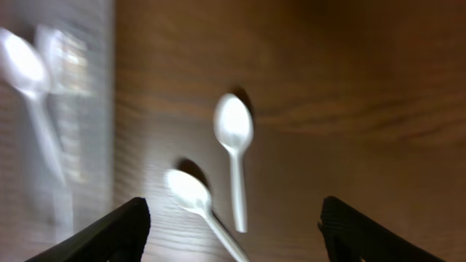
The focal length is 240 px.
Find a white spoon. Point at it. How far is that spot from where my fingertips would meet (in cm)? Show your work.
Where the fingertips would meet: at (230, 216), depth ≈ 9.5 cm
White spoon: at (234, 130), depth ≈ 26.2 cm
Forward = object depth - fingertip depth = 26.2 - 9.5 = 16.7 cm
Right of the fingertips ≈ 0.4 cm
Down from the fingertips ≈ -3.4 cm
Distance = √(forward² + right² + down²) = √(16.7² + 0.4² + (-3.4)²) = 17.0 cm
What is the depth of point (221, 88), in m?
0.262
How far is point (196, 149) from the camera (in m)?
0.275
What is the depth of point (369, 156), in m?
0.275
